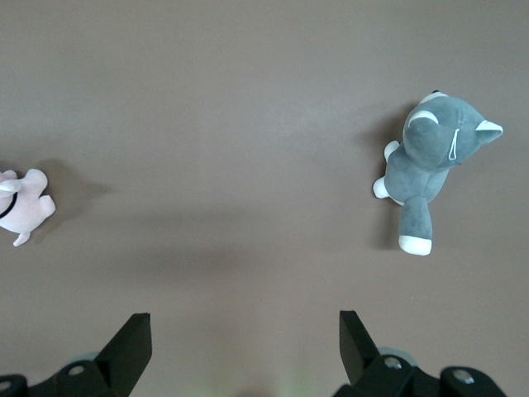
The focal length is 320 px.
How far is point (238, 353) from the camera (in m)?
0.678
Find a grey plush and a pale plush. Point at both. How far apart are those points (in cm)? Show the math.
Grey plush: pixel (431, 156), depth ~ 49.3 cm
Pale plush: pixel (23, 206), depth ~ 56.8 cm
Difference in the image plane ~ 69.5 cm
Depth difference = 56.8 - 49.3 = 7.5 cm
Straight-line distance = sqrt(difference in the image plane**2 + depth difference**2) = sqrt(69.5**2 + 7.5**2) = 69.9 cm
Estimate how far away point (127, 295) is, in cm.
65.9
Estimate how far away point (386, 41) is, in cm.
59.2
